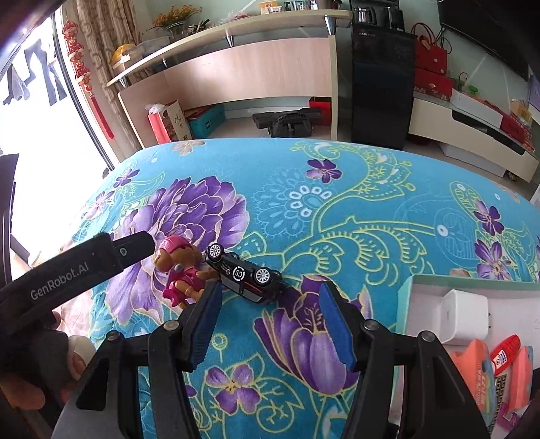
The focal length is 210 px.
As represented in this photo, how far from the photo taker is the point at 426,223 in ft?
0.563

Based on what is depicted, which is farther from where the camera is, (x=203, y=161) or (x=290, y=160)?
(x=203, y=161)

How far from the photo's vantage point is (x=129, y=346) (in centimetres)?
6.2

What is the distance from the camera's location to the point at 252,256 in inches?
7.30

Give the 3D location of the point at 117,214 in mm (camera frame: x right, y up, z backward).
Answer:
(-238, 28, -262)

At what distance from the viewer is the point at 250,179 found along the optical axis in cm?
25.0

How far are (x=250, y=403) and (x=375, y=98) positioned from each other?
1200 millimetres

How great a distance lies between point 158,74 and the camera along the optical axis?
1.008 metres

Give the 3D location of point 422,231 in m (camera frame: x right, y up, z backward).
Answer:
(0.155, 0.001, -0.168)

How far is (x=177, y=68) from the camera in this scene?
3.359 ft

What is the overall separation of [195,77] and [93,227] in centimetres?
137.1

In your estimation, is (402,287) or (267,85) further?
(267,85)

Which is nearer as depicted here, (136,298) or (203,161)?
(136,298)

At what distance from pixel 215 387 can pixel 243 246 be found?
0.128m

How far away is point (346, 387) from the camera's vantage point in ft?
0.356

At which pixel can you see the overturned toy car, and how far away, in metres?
[244,272], 0.146 metres

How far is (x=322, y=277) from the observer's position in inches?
6.50

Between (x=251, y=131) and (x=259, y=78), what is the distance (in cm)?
37.1
